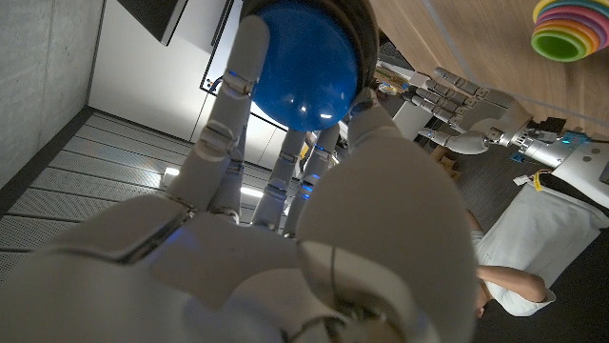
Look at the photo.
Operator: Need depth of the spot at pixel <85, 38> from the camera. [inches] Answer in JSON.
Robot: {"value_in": 60.9}
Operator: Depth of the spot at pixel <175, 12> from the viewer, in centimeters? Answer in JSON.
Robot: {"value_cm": 71.0}
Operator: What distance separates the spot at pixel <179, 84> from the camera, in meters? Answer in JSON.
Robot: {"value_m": 2.137}
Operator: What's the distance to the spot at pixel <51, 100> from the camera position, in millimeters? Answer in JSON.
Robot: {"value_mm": 1363}
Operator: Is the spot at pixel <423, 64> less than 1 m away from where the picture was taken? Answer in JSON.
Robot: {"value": true}
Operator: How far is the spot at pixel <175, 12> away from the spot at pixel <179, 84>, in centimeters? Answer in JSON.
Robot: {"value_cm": 167.7}
